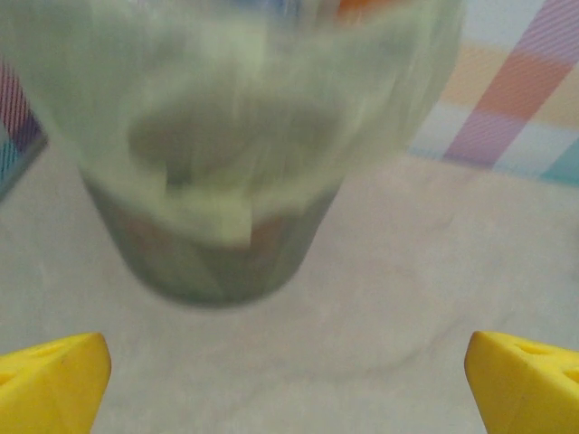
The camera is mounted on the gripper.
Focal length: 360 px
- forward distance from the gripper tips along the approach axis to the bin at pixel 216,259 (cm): 14.3
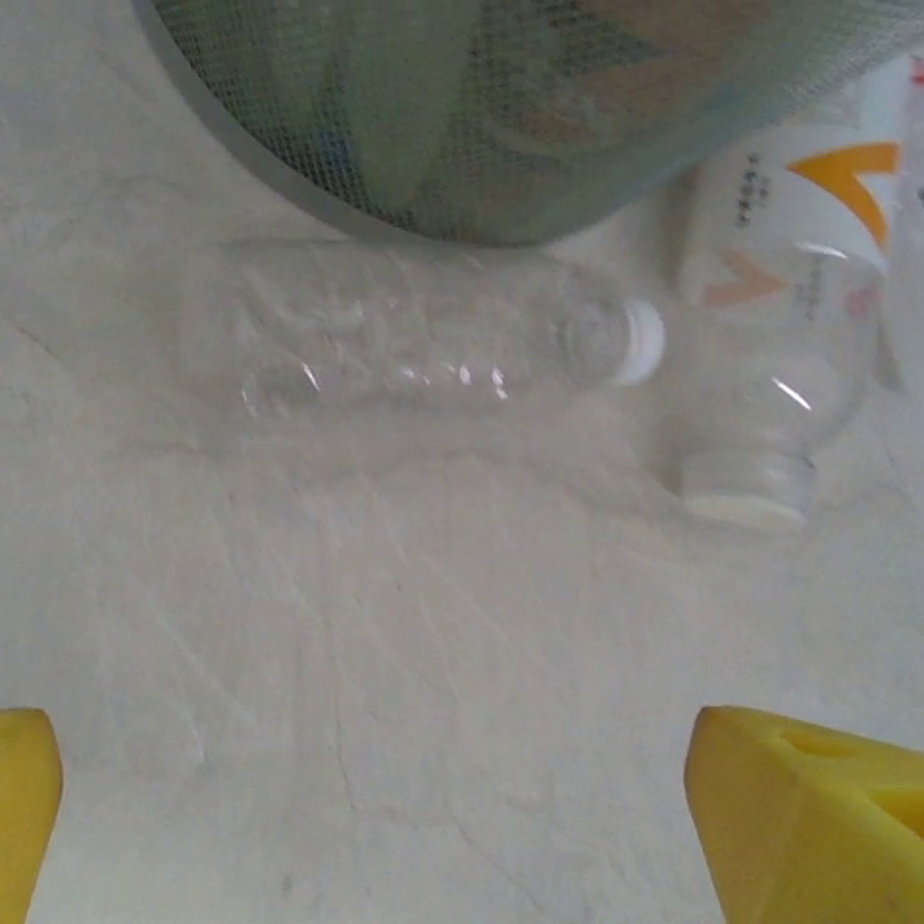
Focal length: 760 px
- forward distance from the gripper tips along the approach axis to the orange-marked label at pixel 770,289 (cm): 18.7
